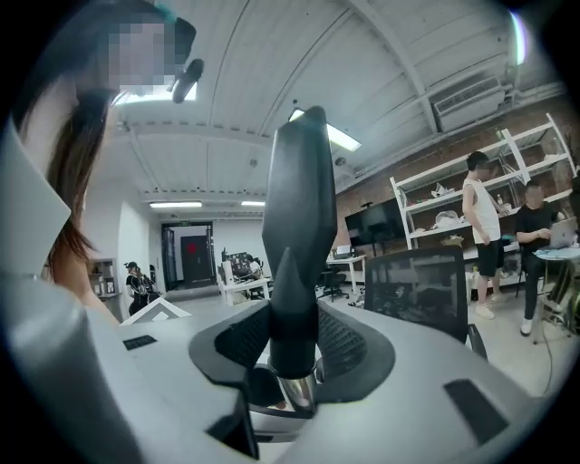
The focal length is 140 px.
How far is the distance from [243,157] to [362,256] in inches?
134.25

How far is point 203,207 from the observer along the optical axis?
4113mm

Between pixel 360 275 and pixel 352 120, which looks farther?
pixel 360 275

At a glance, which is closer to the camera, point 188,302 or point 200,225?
point 188,302

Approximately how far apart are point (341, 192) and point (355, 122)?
2108 mm

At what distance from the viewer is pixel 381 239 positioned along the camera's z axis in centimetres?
252.5

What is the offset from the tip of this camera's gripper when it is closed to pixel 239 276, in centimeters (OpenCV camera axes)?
(-77.9, 54.5, 177.8)

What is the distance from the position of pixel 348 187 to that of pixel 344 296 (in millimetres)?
2795

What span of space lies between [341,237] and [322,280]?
1640 millimetres

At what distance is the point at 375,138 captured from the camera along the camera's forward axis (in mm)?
2194

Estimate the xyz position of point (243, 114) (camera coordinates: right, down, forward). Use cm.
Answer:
(-71.6, -172.6, 151.9)

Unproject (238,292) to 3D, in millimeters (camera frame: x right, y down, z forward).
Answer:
(-1185, 1220, 2737)

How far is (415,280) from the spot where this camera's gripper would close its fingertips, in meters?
0.728

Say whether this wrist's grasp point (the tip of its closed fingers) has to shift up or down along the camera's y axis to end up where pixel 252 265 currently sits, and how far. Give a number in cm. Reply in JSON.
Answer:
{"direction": "down", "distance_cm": 36.1}

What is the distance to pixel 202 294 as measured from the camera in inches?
172.71

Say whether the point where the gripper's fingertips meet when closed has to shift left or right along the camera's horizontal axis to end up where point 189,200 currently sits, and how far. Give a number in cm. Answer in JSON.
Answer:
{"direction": "left", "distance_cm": 259.6}

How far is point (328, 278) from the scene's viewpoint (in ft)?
8.524

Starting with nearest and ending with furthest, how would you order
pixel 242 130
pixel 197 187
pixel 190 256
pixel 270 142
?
pixel 242 130, pixel 270 142, pixel 197 187, pixel 190 256

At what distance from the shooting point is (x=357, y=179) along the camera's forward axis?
3272mm

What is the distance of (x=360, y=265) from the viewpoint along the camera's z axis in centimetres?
329.6

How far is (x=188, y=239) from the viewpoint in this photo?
15.744 feet

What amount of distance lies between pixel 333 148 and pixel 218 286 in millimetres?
5910

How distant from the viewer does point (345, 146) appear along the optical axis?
193.6 centimetres

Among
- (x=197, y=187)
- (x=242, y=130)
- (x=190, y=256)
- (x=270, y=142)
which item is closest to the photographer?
(x=242, y=130)

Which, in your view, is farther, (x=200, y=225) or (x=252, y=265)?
(x=200, y=225)

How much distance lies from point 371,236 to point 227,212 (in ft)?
16.387

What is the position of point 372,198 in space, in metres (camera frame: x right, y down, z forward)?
(1.907, -0.922, 3.030)
